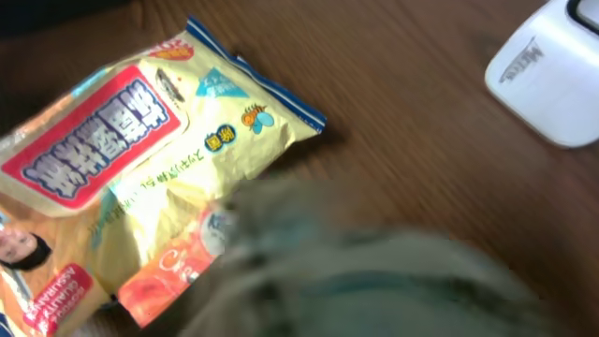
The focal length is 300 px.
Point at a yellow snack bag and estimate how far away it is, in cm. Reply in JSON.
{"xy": [140, 160], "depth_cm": 17.7}
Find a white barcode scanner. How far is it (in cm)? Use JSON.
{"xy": [553, 80], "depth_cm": 19.7}
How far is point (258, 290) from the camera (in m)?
0.170
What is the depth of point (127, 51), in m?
0.276
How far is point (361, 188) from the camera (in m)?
0.213
